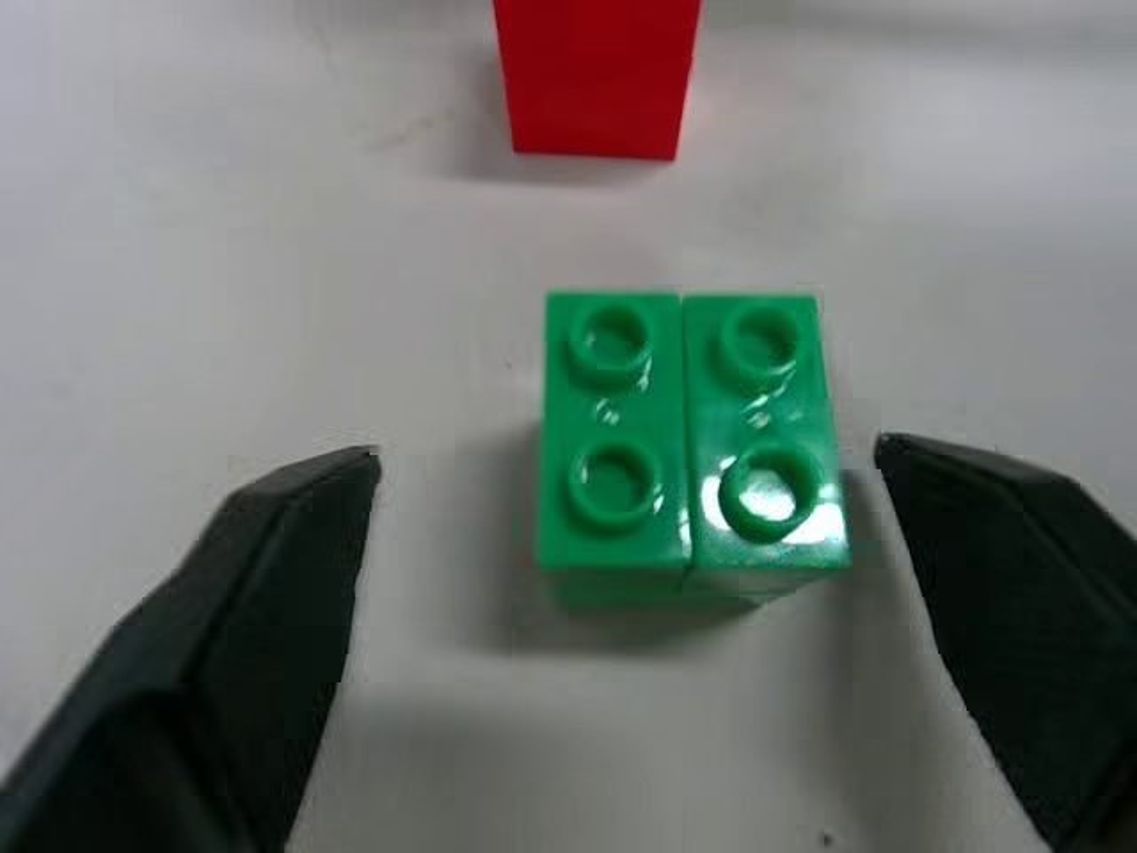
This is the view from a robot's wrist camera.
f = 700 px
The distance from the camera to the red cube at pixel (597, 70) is 109 millimetres.
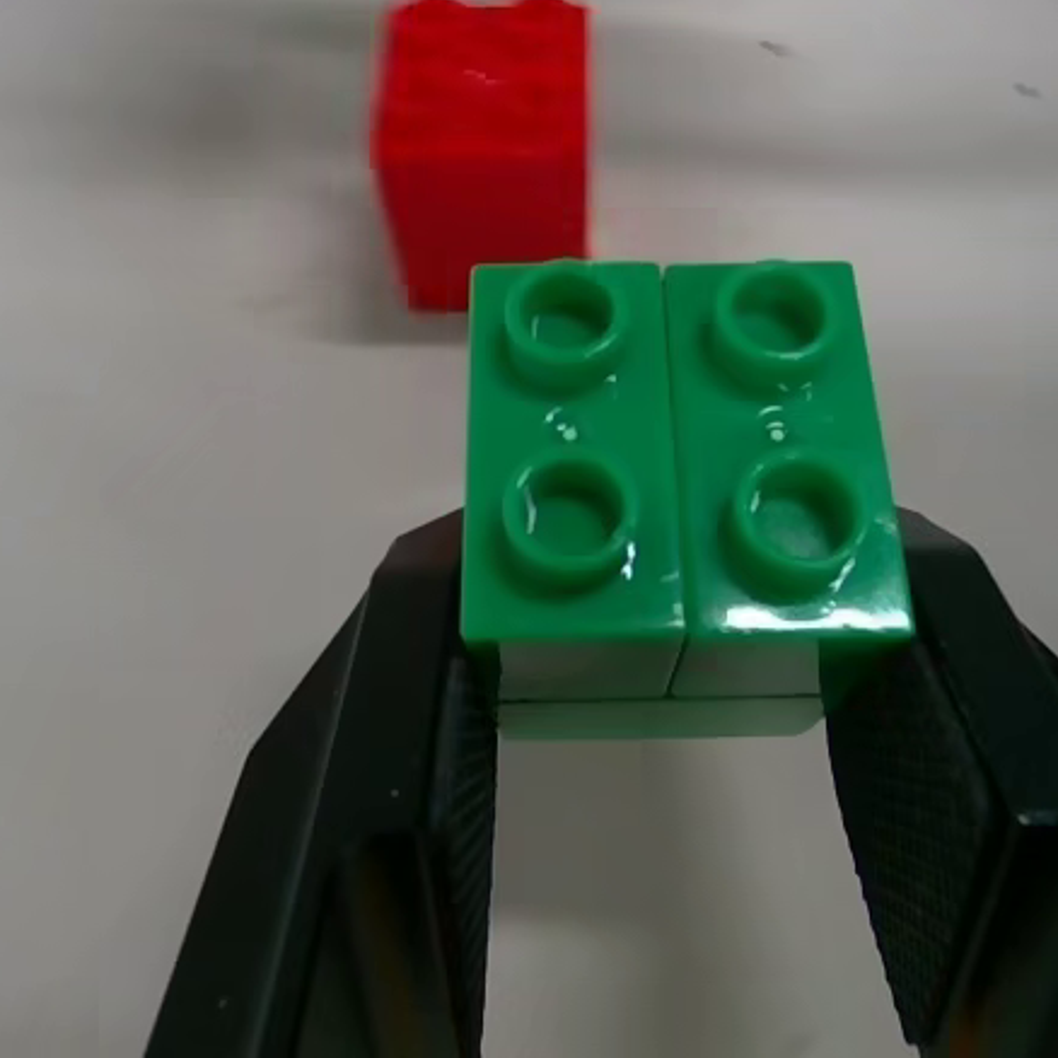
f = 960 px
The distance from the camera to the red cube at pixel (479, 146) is 126 millimetres.
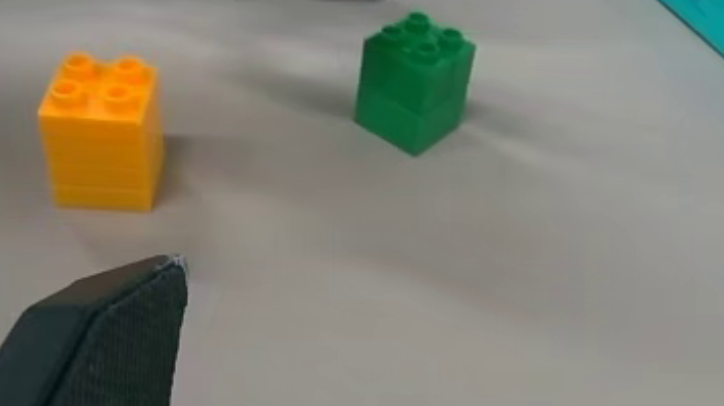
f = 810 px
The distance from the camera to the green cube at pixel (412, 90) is 292 millimetres.
